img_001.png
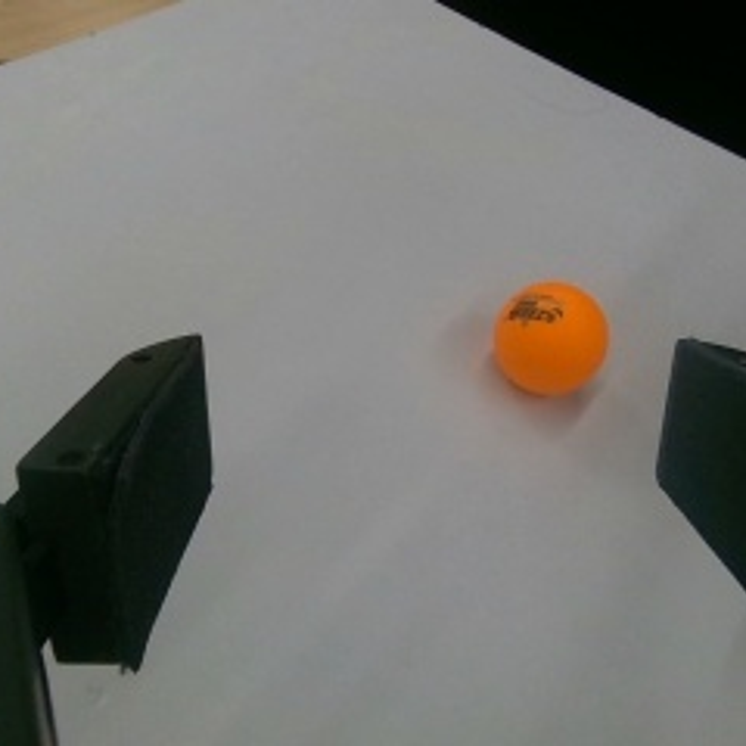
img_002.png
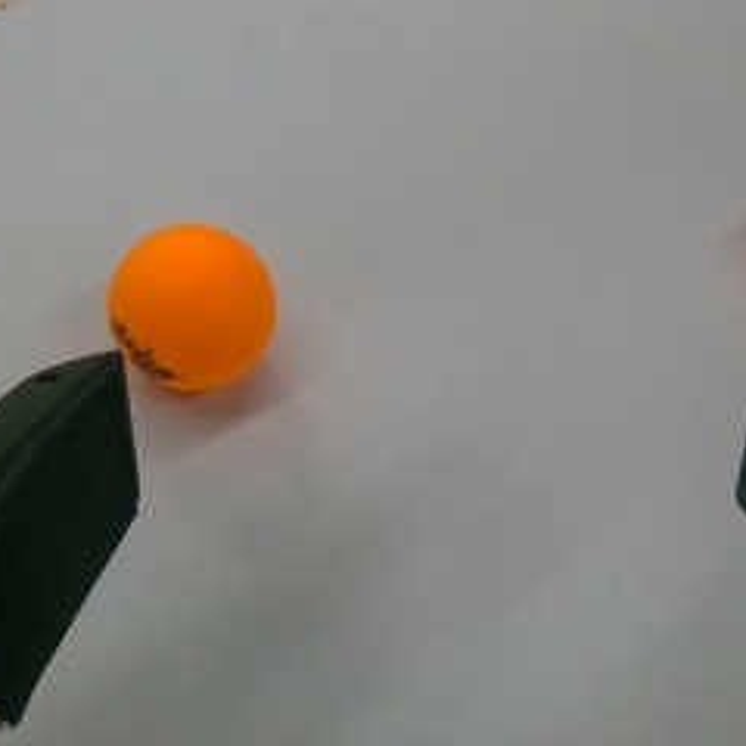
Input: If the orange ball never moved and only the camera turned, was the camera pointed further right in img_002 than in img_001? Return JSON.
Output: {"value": "yes"}
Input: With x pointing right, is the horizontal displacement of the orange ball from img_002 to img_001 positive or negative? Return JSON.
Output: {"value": "positive"}
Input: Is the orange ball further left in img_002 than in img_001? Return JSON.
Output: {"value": "yes"}
